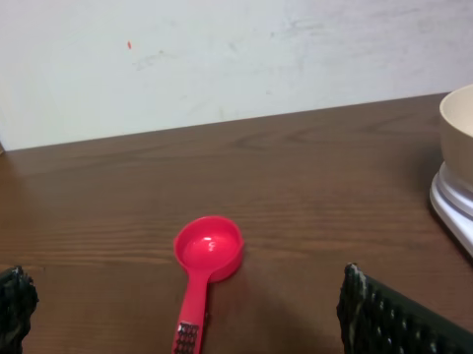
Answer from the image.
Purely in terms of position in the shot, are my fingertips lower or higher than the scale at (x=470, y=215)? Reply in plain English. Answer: In the shot, the fingertips appear lower than the scale at (x=470, y=215).
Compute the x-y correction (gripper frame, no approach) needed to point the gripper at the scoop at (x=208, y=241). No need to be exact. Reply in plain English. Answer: Go 2 cm right and 13 cm down.
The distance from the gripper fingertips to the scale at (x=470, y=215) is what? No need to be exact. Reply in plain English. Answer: The gap is 30 cm.
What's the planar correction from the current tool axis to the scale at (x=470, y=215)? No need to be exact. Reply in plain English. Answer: It's 24 cm right and 8 cm down in the gripper's frame.
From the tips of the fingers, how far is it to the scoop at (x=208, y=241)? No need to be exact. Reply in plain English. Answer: The gap is 24 cm.
